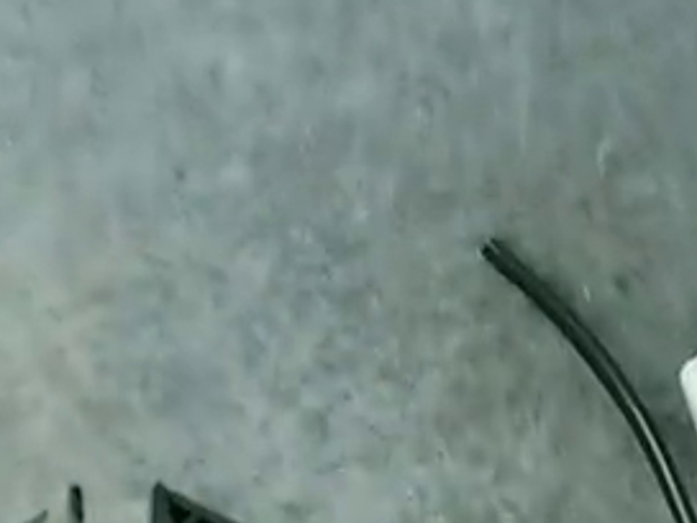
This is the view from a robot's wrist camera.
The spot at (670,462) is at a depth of 9 in.
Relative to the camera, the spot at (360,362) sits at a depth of 10 in.
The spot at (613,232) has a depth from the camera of 10 in.
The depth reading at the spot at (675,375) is 9 in.
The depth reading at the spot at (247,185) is 11 in.
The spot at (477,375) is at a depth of 10 in.
